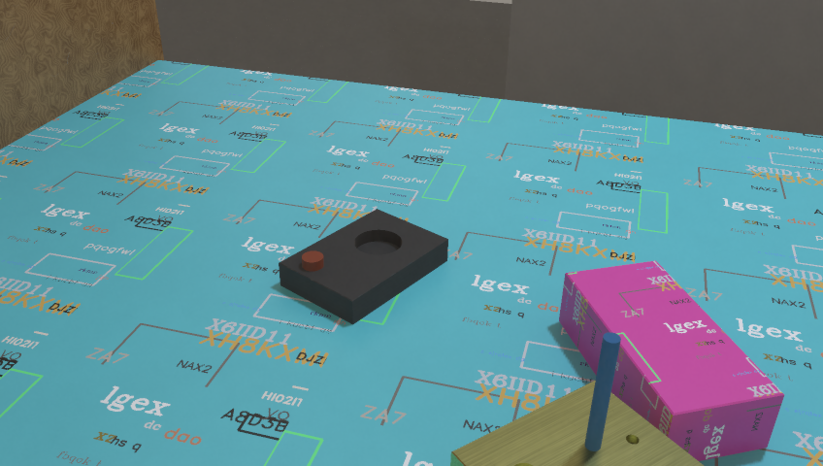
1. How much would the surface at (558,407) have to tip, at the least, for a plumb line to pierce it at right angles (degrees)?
0°.
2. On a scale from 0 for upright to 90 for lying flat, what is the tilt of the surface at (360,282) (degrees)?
90°.
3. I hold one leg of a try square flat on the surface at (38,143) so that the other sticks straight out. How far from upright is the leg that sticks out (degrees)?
0°.
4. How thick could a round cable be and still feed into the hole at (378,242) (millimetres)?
35mm.
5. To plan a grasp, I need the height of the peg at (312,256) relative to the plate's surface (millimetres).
7mm.
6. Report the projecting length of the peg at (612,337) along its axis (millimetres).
66mm.
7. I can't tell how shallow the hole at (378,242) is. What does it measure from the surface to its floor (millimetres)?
10mm.
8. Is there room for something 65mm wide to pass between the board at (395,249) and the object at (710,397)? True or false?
True.
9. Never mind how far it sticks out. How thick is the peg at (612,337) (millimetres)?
8mm.
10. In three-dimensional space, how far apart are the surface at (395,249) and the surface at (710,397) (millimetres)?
250mm.
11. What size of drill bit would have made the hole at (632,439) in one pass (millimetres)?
6mm.
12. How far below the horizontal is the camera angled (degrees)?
31°.
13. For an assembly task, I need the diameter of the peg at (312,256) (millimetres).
15mm.
